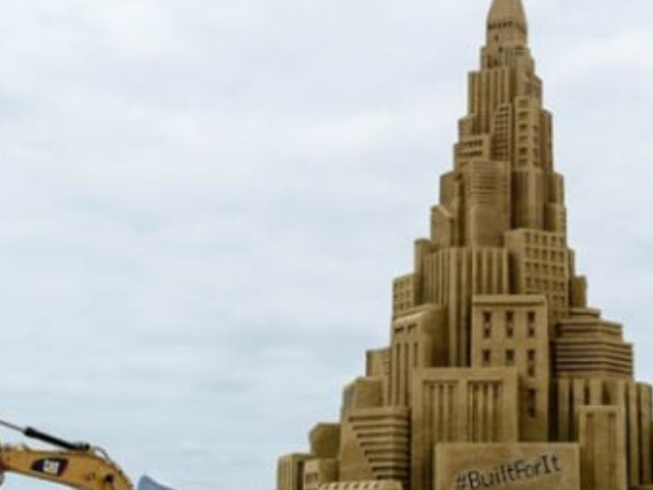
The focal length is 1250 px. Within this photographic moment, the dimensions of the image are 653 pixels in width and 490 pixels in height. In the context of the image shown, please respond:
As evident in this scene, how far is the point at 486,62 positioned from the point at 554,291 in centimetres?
465

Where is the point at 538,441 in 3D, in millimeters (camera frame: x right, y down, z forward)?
(3189, 2947, 18561)

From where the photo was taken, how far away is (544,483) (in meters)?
17.5

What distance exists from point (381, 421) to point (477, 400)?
150 centimetres

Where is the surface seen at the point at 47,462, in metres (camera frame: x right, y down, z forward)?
(-8.03, 6.31, 37.09)

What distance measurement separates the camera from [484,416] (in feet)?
60.2

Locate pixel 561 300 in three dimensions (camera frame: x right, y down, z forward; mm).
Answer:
(3911, 916, 20615)

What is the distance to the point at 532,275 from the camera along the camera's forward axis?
20.6 metres

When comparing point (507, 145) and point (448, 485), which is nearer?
point (448, 485)

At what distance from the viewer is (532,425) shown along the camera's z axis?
18.8m

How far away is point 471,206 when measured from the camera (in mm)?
21168

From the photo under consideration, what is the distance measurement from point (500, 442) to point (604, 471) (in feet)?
5.31

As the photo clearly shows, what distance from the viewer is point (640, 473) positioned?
19.0 m

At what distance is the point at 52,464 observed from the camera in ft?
122

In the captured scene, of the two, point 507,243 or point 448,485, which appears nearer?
point 448,485

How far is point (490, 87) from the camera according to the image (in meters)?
22.5

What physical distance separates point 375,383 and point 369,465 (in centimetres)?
209

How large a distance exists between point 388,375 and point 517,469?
334 centimetres

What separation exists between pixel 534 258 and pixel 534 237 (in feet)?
1.19

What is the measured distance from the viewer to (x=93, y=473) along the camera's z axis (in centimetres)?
3758

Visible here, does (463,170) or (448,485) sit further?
(463,170)
